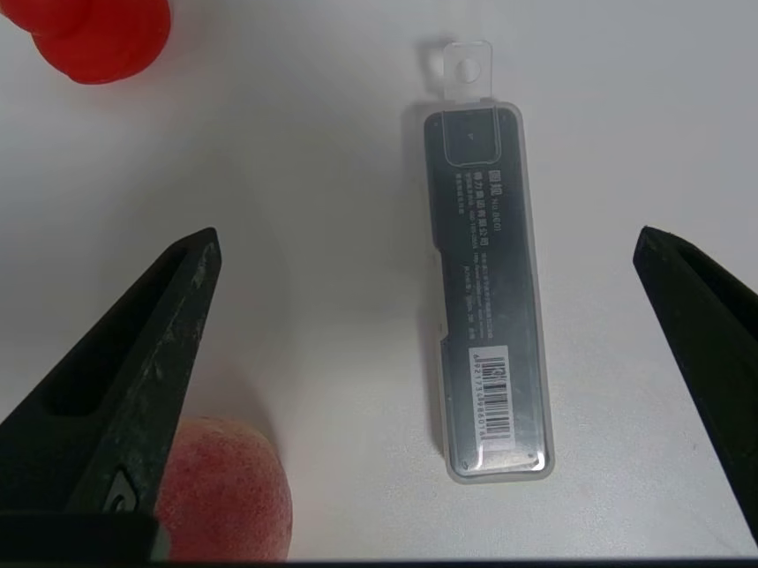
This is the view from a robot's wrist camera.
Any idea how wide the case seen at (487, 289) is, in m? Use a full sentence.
To grasp the case seen at (487, 289), the gripper must open about 0.033 m.
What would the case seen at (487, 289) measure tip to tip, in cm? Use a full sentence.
The maximum extent of the case seen at (487, 289) is roughly 15.9 cm.
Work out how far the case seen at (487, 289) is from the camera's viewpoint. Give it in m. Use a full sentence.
Seen from the camera, the case seen at (487, 289) lies at a depth of 0.196 m.
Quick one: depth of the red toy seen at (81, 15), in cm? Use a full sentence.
The red toy seen at (81, 15) lies at roughly 19.1 cm from the camera.
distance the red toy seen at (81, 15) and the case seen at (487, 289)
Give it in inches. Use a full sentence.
Between the red toy seen at (81, 15) and the case seen at (487, 289), the distance is 6.5 in.
